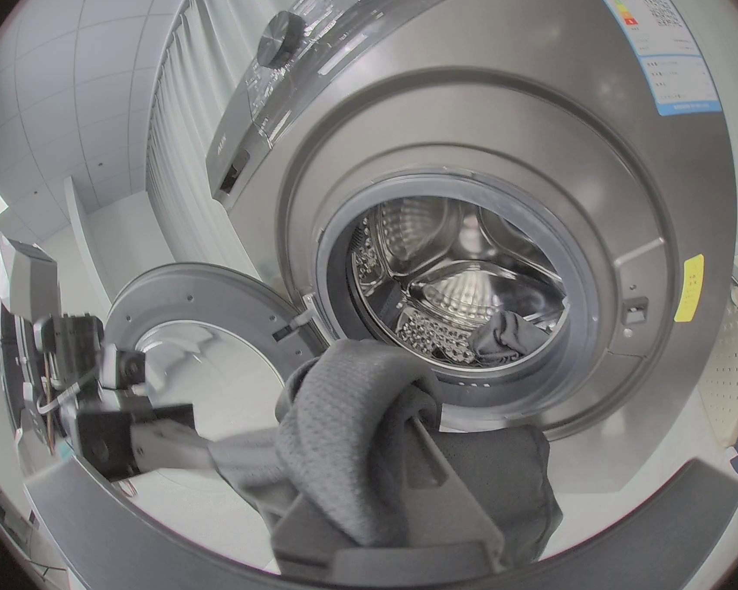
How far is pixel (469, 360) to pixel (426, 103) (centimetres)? 37.3 cm
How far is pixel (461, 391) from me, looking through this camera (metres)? 0.322 m
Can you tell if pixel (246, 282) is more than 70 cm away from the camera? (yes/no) No
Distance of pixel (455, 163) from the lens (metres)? 0.142 m
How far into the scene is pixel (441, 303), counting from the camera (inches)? 22.5 in
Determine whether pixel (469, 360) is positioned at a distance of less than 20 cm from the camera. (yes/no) No
